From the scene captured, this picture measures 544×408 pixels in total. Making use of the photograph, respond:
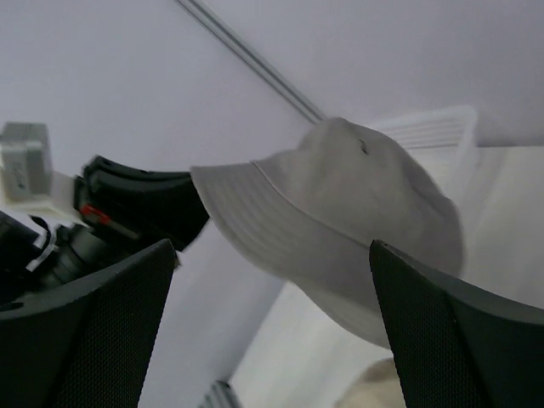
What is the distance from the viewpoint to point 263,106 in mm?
827

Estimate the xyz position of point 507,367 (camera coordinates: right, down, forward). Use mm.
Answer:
(44, 31, 62)

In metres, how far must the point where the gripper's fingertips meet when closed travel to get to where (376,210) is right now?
0.12

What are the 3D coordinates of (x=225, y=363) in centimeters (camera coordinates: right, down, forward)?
(-13.3, 41.7, 87.8)

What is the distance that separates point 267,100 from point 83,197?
650 millimetres

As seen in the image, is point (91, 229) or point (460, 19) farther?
point (460, 19)

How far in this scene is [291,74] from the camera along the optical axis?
0.77 m

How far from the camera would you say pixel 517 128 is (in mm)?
538

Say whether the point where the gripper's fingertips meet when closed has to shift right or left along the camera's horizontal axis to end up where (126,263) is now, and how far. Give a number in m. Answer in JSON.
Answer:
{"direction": "left", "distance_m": 0.049}

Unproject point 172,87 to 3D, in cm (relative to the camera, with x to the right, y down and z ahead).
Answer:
(-22.8, -26.0, 72.7)

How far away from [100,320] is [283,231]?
16.3 cm

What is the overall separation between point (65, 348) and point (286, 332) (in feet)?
2.42

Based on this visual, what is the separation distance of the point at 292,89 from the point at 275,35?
168 millimetres

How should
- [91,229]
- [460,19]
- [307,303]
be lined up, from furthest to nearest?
[307,303], [460,19], [91,229]

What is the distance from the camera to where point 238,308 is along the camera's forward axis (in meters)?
0.87

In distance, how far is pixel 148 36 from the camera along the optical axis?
0.69 meters

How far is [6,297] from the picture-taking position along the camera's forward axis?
261 millimetres

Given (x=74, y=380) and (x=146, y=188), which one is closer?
(x=74, y=380)

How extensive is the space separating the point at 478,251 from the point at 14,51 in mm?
877

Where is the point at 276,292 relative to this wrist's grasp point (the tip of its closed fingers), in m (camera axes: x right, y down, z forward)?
(0.003, 0.221, 0.767)

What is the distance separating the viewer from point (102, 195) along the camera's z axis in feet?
0.83

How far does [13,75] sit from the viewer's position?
0.60 meters

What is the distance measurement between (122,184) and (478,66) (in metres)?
0.50

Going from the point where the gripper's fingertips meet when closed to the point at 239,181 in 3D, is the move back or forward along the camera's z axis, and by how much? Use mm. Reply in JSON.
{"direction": "forward", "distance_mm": 115}

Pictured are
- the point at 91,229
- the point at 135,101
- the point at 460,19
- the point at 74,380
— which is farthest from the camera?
the point at 135,101

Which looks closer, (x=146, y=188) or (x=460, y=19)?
(x=146, y=188)

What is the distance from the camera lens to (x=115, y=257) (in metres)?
0.27
